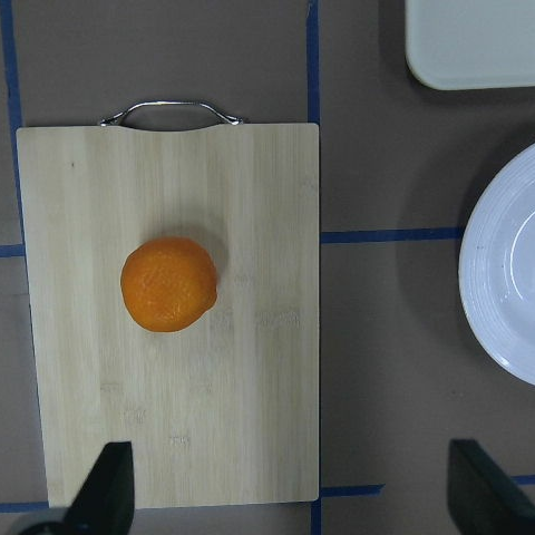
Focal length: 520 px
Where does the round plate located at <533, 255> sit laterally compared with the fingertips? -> Right: 9.3 inches.
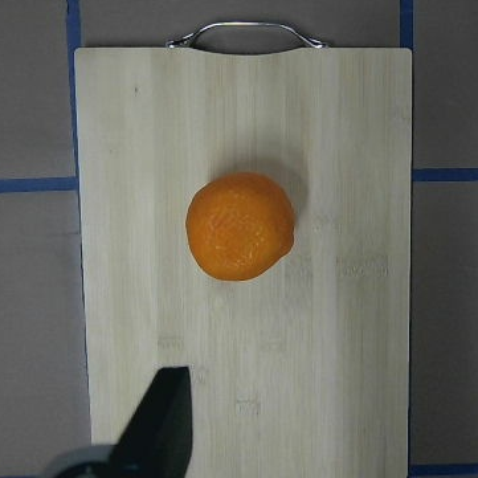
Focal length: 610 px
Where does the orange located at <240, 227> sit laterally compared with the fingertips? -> Left: 2.6 inches.
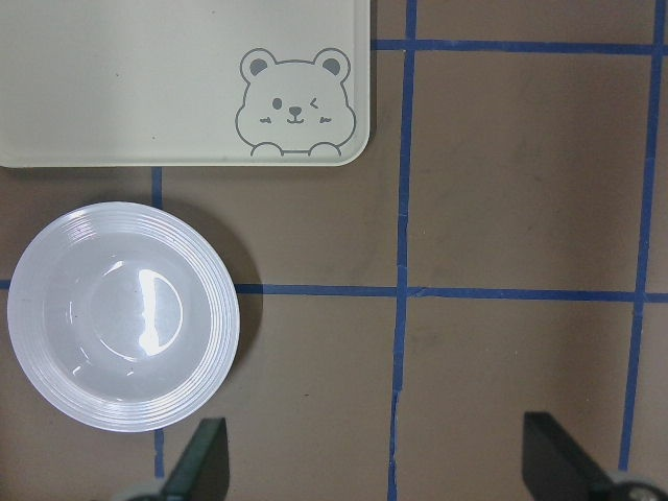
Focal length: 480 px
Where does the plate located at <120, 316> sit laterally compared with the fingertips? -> Left: 9.1 inches.
